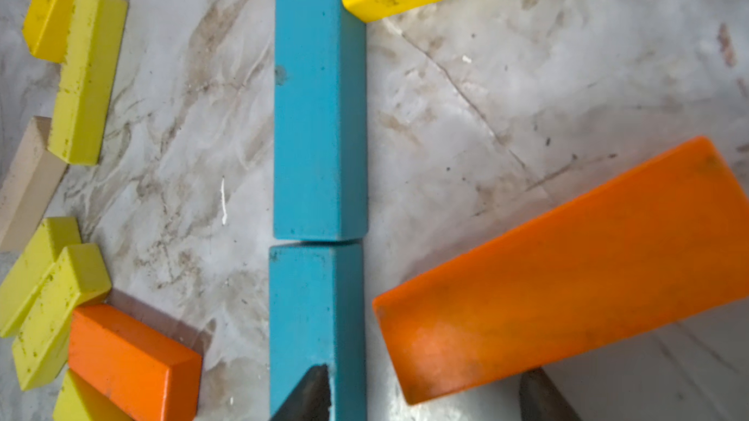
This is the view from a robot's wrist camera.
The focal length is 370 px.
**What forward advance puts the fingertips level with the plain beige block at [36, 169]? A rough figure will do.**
13 cm

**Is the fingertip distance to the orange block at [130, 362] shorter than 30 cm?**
yep

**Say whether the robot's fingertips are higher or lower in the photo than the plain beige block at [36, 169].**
lower

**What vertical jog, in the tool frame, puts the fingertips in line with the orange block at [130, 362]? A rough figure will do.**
5 cm down

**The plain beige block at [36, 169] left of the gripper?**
yep

